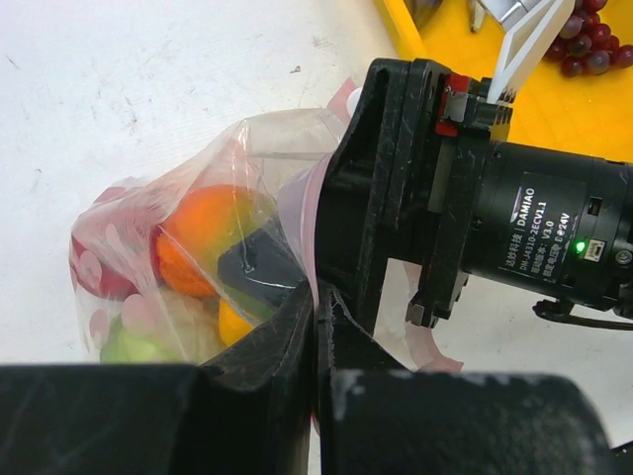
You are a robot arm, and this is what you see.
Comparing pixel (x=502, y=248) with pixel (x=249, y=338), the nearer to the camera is pixel (x=249, y=338).
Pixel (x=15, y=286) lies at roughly 15 inches from the camera.
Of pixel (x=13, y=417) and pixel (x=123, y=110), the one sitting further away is pixel (x=123, y=110).
